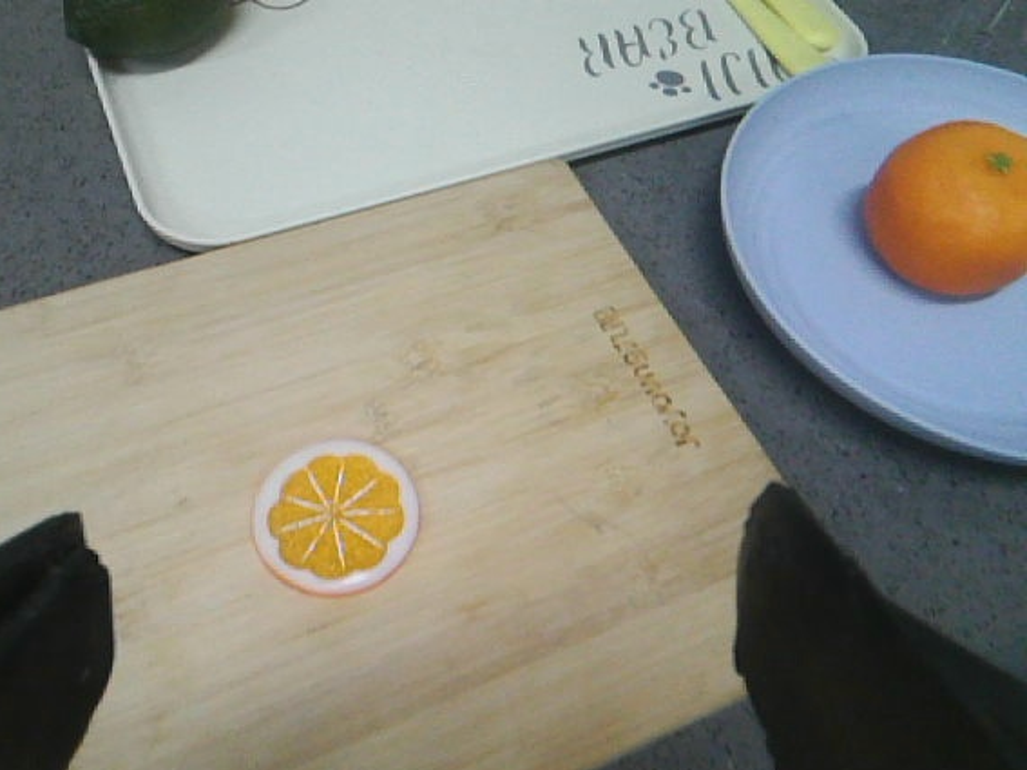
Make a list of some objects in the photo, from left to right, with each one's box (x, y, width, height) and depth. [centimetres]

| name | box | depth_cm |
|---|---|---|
| white tray | [91, 0, 695, 250] | 43.3 |
| orange slice coaster | [252, 440, 166, 156] | 30.6 |
| light blue plate | [721, 54, 306, 410] | 42.0 |
| yellow knife | [728, 0, 102, 74] | 46.8 |
| orange fruit | [864, 120, 163, 175] | 35.4 |

